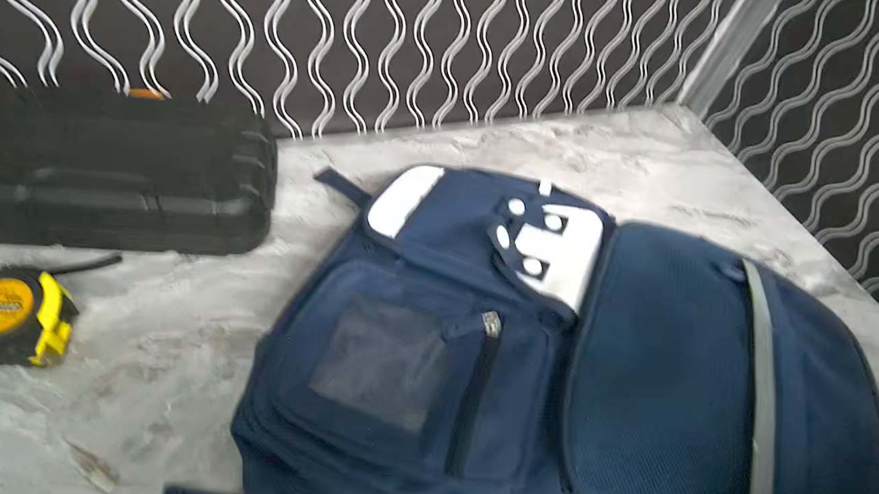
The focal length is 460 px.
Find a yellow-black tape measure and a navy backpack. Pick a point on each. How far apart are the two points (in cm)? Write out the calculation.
Yellow-black tape measure: pixel (11, 315), depth: about 32.9 cm
Navy backpack: pixel (522, 368), depth: about 31.1 cm
Gap across the image: about 36.8 cm
Depth gap = 32.9 - 31.1 = 1.8 cm
Distance = sqrt(gap across the image^2 + depth gap^2) = sqrt(36.8^2 + 1.8^2) = 36.8 cm
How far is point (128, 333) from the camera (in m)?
0.372
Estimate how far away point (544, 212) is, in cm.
39.1
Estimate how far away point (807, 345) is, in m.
0.296
